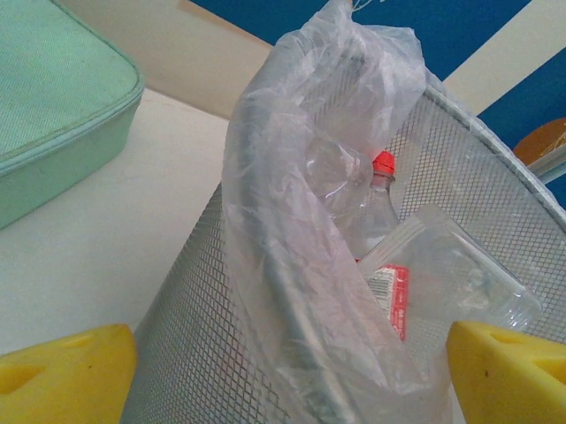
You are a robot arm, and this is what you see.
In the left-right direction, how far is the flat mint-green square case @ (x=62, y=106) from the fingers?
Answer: Left by 19.1 centimeters.
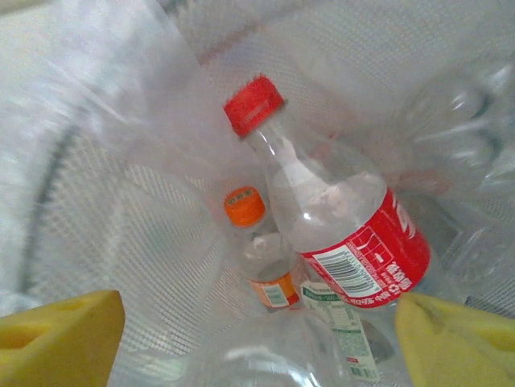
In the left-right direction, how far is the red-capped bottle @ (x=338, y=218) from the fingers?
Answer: Right by 3.6 centimeters.
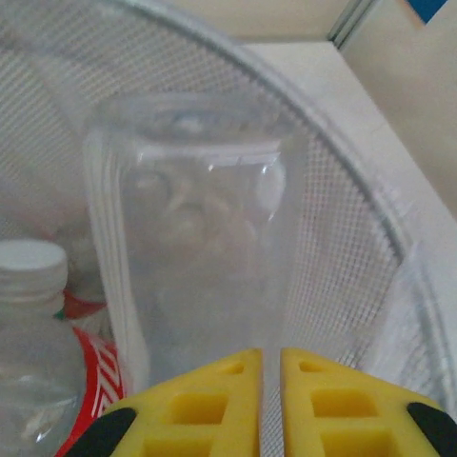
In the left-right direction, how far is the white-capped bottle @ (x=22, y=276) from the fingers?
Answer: Left by 11.5 centimeters.
